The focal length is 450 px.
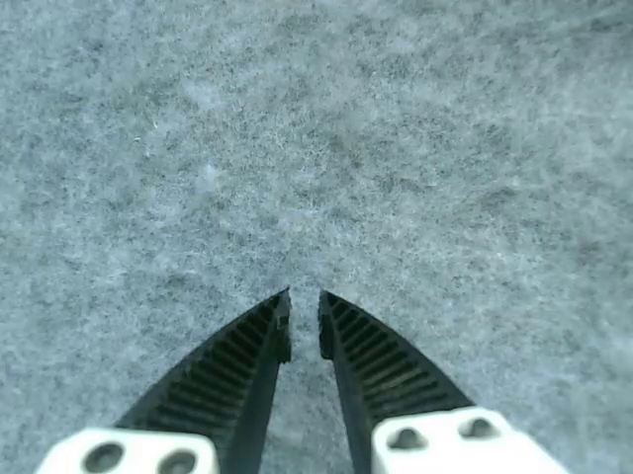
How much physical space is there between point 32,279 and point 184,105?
74mm

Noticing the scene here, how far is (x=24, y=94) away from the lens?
149 mm

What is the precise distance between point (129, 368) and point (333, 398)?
6.3 centimetres

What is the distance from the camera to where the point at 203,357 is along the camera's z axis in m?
0.10

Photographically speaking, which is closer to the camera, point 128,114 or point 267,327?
point 267,327

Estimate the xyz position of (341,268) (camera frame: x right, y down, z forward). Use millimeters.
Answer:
(7, 9, 134)

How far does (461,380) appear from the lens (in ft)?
0.42

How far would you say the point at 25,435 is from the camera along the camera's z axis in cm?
14.0

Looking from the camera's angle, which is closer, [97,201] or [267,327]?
[267,327]

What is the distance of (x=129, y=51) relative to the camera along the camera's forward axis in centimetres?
14.6

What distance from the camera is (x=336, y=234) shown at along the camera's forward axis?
0.14 meters

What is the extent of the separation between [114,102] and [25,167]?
0.04 metres

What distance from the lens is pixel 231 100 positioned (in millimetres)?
141

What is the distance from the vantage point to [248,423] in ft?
0.29

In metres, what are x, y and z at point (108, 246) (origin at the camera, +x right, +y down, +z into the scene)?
(-0.066, 0.003, 0.141)

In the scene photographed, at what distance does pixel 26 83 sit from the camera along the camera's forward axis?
0.490ft

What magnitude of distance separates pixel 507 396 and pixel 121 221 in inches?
4.99

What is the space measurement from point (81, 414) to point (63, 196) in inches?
2.71

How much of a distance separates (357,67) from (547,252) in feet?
0.26

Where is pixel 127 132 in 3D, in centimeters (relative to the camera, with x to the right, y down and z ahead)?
(-6.1, -3.4, 14.4)
